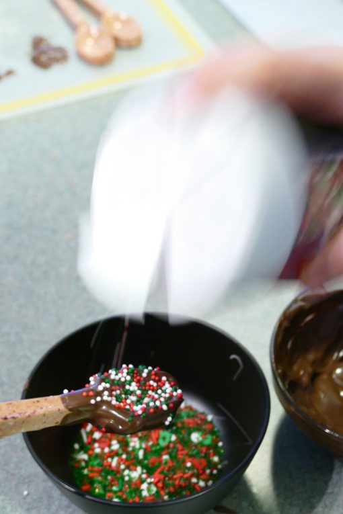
1. Estimate, in the real 3D scene, the distance from the white container at (192, 200) to the sprinkle pile in bowl at (149, 459). Round it. Say it as you would aloud.
Six inches.
2. Range to the sprinkle pile in bowl? Round it. Say it as you would aloud.
Nineteen inches.
3. Check if the bowl rim at (162, 501) is closer to camera than the chocolate smear at (47, 53). Answer yes or no.
Yes.
4. How far apart are the chocolate smear at (47, 53) and the bowl rim at (162, 501) in real space, point to point? Round it. Say it as you would aloud.
Seventeen inches.
